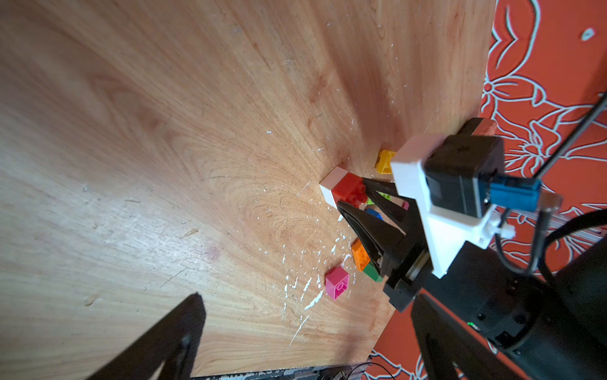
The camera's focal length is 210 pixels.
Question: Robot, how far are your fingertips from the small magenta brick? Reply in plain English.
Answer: The gap from the gripper tips to the small magenta brick is around 24.1 centimeters.

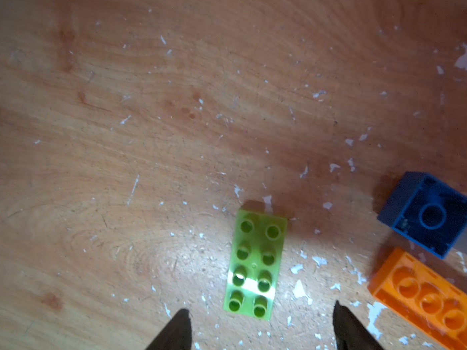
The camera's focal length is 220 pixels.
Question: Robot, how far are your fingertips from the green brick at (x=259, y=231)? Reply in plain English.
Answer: The gap from the gripper tips to the green brick at (x=259, y=231) is around 5.1 centimeters.

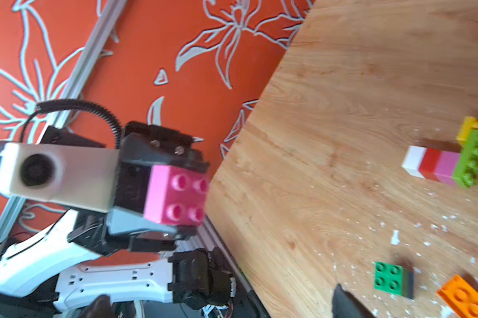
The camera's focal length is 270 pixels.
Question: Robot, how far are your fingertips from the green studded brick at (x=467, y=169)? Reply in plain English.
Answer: The gap from the gripper tips to the green studded brick at (x=467, y=169) is around 38.3 centimeters.

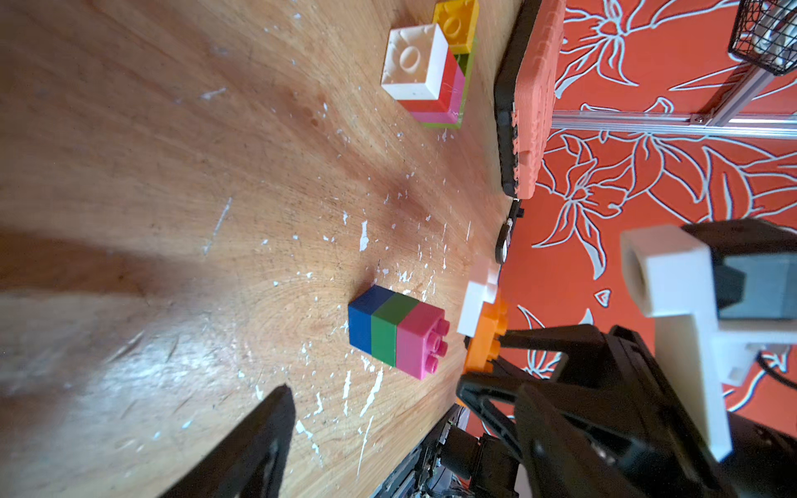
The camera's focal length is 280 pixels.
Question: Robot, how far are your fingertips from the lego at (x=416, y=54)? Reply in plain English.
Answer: The gap from the gripper tips to the lego at (x=416, y=54) is around 16.4 centimeters.

